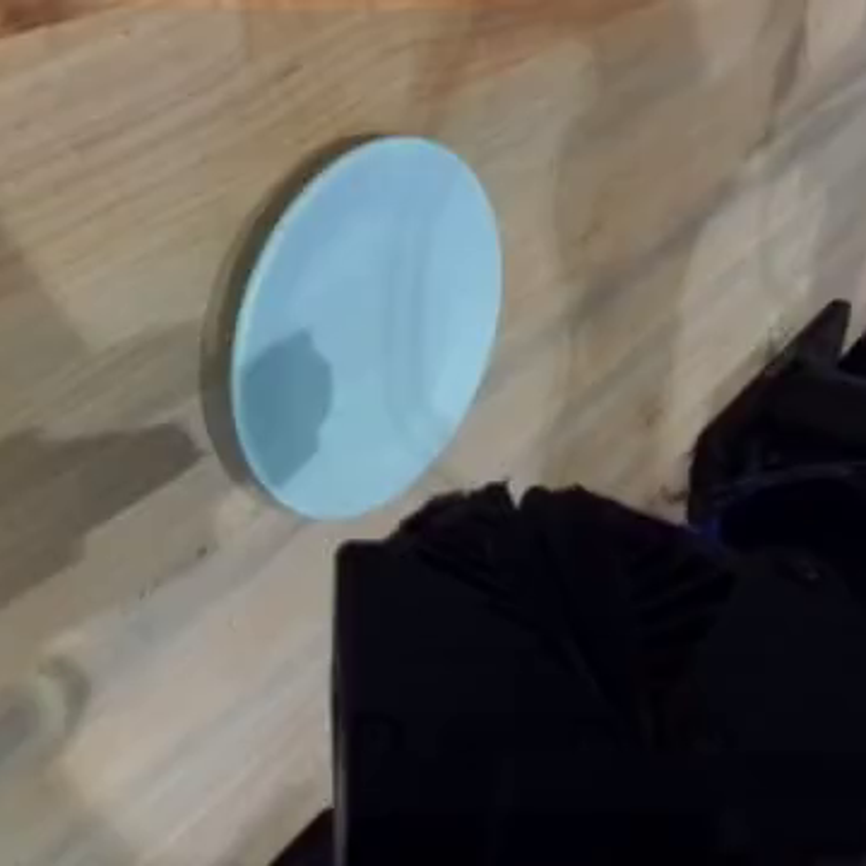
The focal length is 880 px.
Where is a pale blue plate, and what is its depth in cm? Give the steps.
Pixel: (366, 316)
Edges: (309, 516), (422, 141)
Apparent size = sqrt((422 - 309)^2 + (516 - 141)^2) = 392 px
Real size ≈ 11.5 cm
Depth = focal length * real size / apparent size = 880 * 11.5 / 392 = 25.8 cm
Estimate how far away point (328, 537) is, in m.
0.290
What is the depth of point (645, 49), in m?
0.329
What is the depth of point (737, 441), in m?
0.514
